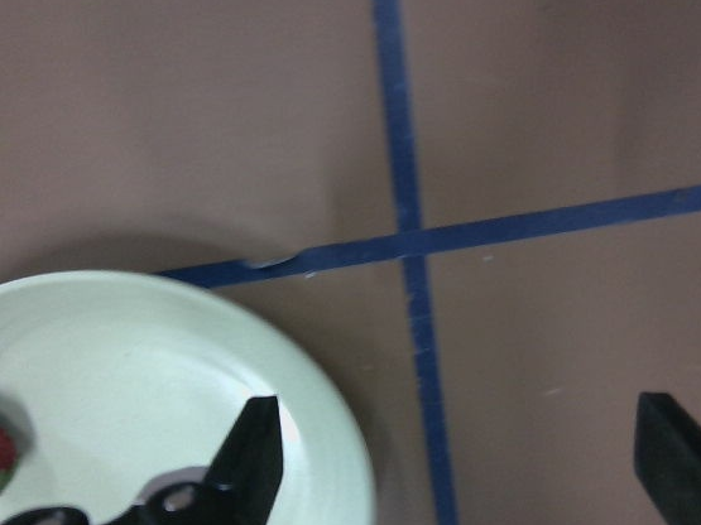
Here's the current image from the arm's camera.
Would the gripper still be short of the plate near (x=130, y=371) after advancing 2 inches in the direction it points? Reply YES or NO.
YES.
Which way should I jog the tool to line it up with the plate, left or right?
Left.
